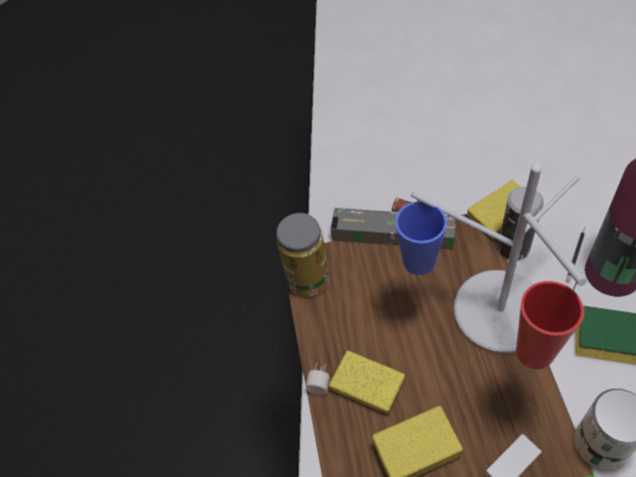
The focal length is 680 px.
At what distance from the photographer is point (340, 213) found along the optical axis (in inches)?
44.58

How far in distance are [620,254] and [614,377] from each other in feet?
0.583

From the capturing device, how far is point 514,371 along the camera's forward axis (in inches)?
38.67

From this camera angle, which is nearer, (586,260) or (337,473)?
(337,473)

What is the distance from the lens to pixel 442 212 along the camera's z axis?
0.859 metres

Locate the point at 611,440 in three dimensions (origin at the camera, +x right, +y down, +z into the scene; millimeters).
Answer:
(357, 246, 807)

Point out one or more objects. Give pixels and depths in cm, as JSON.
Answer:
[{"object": "cup", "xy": [420, 228], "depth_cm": 90.7}, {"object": "sponge", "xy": [615, 336], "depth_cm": 95.7}, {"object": "jar", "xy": [303, 254], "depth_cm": 98.7}, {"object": "block", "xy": [515, 459], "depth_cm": 88.9}]

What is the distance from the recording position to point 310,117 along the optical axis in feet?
8.542

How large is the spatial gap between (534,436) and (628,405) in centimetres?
14.8

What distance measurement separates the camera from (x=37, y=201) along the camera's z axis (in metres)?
2.494

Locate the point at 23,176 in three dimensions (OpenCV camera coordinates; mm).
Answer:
(-1081, -228, 2569)

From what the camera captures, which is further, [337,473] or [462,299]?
[462,299]

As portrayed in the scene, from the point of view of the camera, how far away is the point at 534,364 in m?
0.793

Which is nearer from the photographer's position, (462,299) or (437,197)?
(462,299)

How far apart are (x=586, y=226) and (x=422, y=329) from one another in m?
0.339

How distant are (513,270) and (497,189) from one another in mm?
255

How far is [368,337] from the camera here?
1038 millimetres

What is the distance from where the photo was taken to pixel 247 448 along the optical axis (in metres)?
1.900
